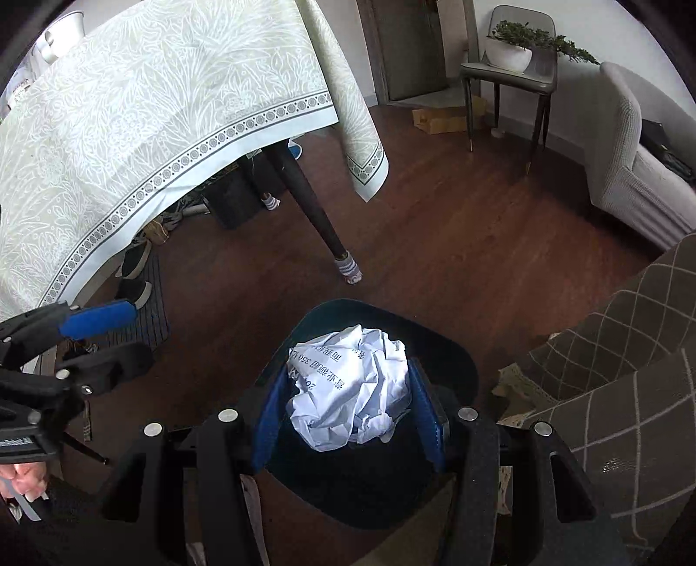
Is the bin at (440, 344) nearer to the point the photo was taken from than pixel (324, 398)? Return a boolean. false
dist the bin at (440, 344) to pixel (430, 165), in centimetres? approx. 97.0 centimetres
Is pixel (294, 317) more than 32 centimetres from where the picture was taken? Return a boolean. true
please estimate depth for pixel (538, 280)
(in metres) approx. 0.590 metres
